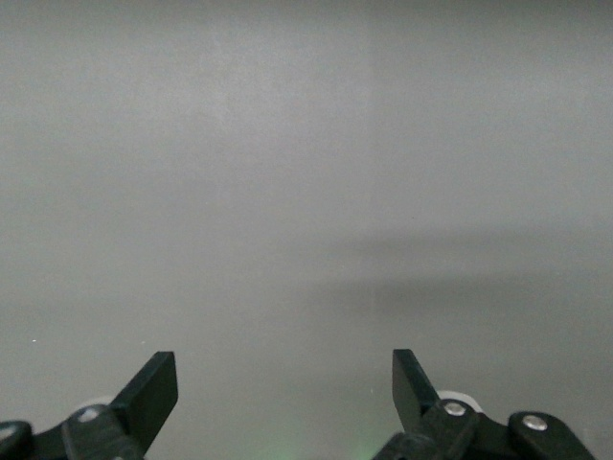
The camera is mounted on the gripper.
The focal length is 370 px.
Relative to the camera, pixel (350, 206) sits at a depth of 21.6 inches.
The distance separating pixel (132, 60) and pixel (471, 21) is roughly 18.3 inches.
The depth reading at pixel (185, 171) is 21.5 inches.
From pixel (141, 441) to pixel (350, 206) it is 17.9 inches.
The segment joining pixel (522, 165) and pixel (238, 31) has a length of 17.3 inches.
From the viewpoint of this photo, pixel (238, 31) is 19.8 inches away.
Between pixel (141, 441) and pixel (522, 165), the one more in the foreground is pixel (141, 441).
